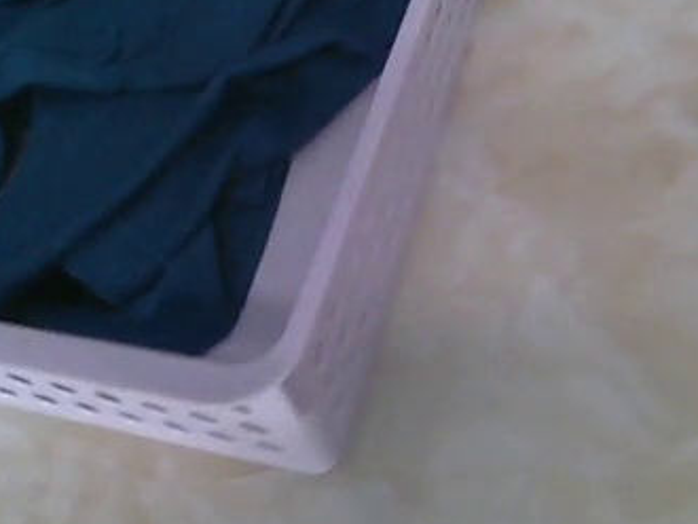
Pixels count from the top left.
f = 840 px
(1) At which pixel can you see the basket, and how far away, in m?
Solution: (383,144), 0.22m
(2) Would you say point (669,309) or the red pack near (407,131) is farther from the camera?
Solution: I can't spot any red pack.
